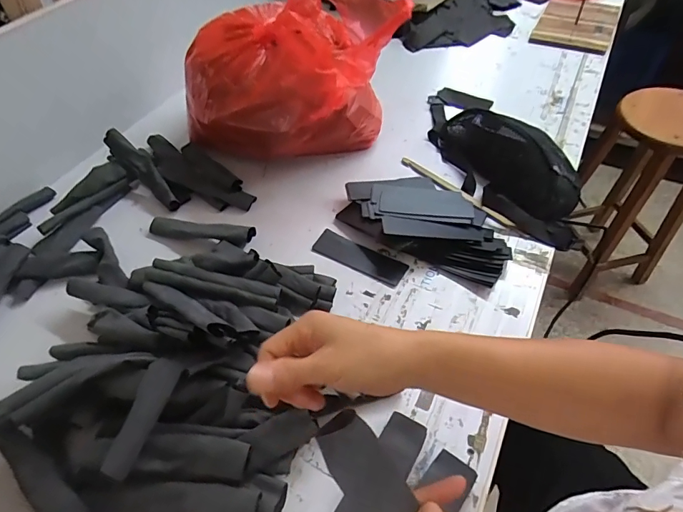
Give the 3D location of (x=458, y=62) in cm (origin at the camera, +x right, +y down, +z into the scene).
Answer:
(29.6, -48.8, 106.8)

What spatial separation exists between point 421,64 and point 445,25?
0.14 m

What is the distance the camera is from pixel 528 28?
121.8 centimetres

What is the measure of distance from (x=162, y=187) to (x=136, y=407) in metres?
0.41

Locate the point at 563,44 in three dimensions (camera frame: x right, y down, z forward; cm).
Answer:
(57.3, -54.6, 109.3)

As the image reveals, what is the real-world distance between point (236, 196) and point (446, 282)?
384 millimetres

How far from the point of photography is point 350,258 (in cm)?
66.5

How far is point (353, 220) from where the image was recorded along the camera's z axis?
0.70m

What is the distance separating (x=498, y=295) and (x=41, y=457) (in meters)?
0.59

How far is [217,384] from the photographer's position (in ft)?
1.63

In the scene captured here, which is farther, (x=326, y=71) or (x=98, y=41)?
(x=98, y=41)

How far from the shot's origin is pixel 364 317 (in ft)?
1.96

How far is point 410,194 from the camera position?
2.352ft

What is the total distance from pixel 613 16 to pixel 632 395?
1.47 metres

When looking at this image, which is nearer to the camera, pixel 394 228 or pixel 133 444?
pixel 133 444

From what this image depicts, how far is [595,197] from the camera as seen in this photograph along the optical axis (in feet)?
6.21

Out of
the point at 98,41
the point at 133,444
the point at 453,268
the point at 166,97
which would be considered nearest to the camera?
the point at 133,444

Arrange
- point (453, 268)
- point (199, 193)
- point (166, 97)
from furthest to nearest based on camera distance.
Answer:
point (166, 97), point (199, 193), point (453, 268)

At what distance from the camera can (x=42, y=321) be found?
0.61 meters

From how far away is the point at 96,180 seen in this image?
73.5cm

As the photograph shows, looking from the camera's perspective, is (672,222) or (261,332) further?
(672,222)

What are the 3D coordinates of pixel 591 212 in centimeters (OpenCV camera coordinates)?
(95.4, -16.8, 161.4)

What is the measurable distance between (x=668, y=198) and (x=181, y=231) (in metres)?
2.00
